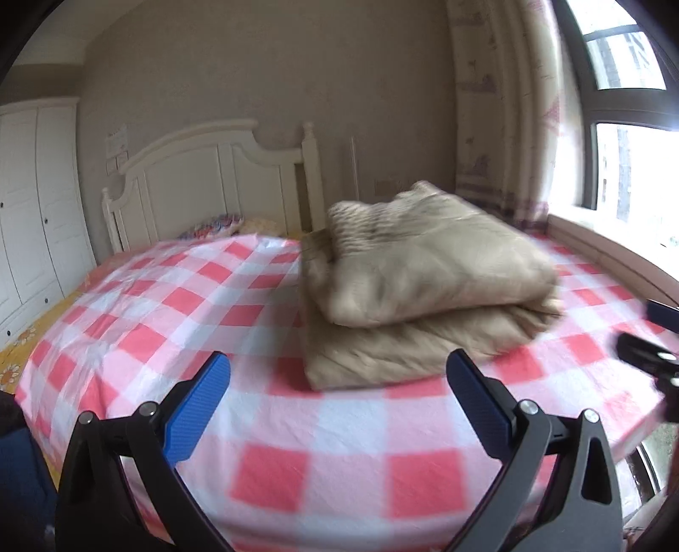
Depth of the patterned pillow located at (221, 223) from the viewer?
1.014 meters.

Is it the surface at (255, 258) or the beige quilted garment located at (424, 289) that's farther from the camera?
It would be the surface at (255, 258).

Is the camera more than 0.1 meters away from the red-and-white checked bed sheet located at (322, 459)?
yes

quick check: the surface at (522, 340) or the surface at (199, 426) closer to cam?
The nearer one is the surface at (199, 426).

quick q: the surface at (245, 275) under 0.2 meters from the cam?
no

camera to the surface at (300, 482) distance pls
Roughly 0.135 meters from the viewpoint.

Give me the range from the camera to the surface at (488, 303).
Around 0.181 meters.

What's the depth of the surface at (486, 444) in this frame?
Somewhere near 0.062 meters.

